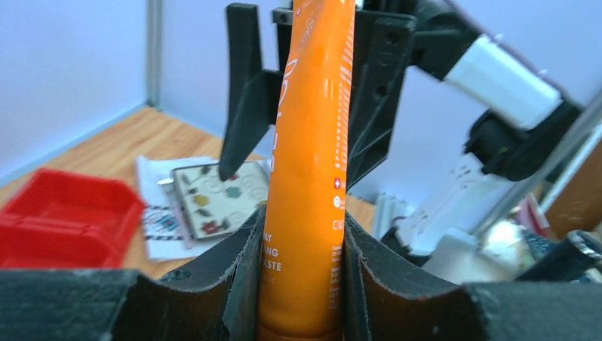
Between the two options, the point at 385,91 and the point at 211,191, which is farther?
the point at 211,191

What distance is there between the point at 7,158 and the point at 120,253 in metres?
0.328

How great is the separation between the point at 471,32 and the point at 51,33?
715mm

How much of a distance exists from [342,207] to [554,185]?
250.3 centimetres

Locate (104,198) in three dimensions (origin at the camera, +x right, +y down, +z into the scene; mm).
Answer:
(-370, 53, 613)

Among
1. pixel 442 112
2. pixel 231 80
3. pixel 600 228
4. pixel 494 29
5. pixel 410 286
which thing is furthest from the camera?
pixel 600 228

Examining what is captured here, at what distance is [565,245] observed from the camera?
2.173 ft

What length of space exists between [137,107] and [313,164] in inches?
37.77

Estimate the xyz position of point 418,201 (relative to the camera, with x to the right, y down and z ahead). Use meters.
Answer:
(0.332, 0.087, 0.919)

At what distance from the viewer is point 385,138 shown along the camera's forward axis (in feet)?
0.783

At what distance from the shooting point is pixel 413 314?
4.8 cm

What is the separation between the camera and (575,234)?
66.5cm

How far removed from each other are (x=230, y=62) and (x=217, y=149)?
66.3 cm

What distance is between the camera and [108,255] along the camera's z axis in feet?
1.716

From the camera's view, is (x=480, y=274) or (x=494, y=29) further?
(x=480, y=274)

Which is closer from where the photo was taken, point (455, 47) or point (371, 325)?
point (371, 325)

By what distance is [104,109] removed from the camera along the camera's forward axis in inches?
32.38

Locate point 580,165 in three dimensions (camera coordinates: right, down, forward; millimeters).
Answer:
(1687, -30, 1931)

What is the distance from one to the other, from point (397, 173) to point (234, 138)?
73.1 centimetres

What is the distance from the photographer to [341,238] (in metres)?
0.100

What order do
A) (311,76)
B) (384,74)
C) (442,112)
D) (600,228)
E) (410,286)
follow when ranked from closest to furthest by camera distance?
(410,286)
(311,76)
(384,74)
(442,112)
(600,228)

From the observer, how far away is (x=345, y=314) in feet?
0.351

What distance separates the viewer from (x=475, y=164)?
48.7cm
